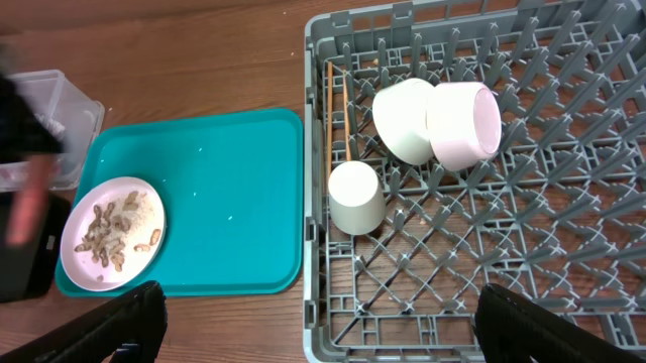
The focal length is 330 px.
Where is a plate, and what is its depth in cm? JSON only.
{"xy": [84, 271], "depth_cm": 52.6}
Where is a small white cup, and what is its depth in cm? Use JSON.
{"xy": [357, 202], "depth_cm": 36.1}
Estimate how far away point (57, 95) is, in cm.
55.1
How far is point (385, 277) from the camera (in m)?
0.442
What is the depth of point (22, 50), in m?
0.783
